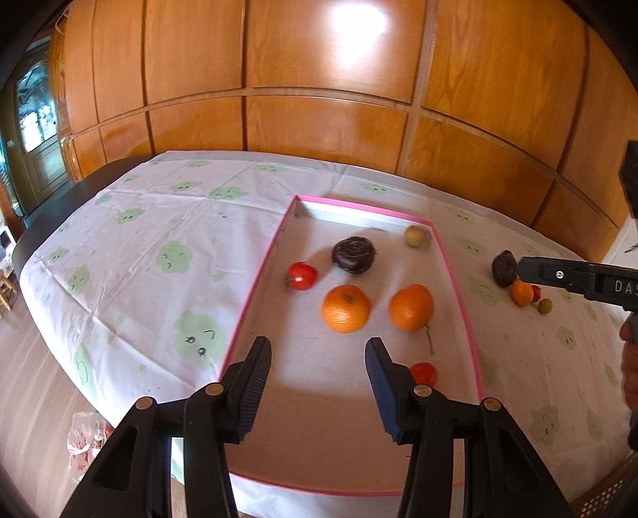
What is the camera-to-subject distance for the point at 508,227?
1.284 ft

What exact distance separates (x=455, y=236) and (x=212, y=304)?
350 mm

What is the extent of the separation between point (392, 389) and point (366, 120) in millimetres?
508

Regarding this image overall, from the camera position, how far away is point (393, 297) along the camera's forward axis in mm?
198

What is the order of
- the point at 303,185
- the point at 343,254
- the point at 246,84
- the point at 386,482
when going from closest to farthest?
1. the point at 386,482
2. the point at 343,254
3. the point at 303,185
4. the point at 246,84

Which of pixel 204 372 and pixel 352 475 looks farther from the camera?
pixel 204 372

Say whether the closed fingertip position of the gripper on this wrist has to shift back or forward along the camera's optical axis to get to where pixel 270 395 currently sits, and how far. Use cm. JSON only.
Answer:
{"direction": "forward", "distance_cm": 2.8}

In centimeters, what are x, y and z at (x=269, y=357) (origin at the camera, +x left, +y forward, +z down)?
(2.2, 10.8, 3.7)

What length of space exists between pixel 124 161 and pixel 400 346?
0.896 meters

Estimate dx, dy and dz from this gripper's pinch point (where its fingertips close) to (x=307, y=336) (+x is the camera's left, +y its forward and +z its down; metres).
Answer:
(0.008, 0.065, 0.013)

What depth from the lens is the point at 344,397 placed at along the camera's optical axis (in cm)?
16.2

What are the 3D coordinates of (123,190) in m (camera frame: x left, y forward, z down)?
(0.428, 0.389, -0.192)

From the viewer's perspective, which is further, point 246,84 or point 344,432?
point 246,84

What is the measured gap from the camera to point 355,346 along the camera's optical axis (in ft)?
0.633

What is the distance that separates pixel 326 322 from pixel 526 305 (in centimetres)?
27.8

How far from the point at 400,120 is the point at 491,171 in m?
0.230

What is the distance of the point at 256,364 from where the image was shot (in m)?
0.092

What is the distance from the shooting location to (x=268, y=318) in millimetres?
203

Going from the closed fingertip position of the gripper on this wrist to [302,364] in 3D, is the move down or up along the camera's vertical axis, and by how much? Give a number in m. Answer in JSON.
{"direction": "down", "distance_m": 0.031}

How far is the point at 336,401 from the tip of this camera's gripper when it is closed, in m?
0.063

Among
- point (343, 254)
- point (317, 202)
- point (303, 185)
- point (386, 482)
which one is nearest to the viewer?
point (386, 482)

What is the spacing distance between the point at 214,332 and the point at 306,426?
0.353 feet

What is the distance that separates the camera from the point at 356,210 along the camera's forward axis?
302mm

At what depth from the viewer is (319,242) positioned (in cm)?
28.0

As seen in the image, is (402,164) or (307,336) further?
(402,164)

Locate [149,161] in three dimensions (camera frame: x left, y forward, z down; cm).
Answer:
(47.1, 51.1, -32.4)

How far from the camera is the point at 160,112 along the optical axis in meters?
0.493
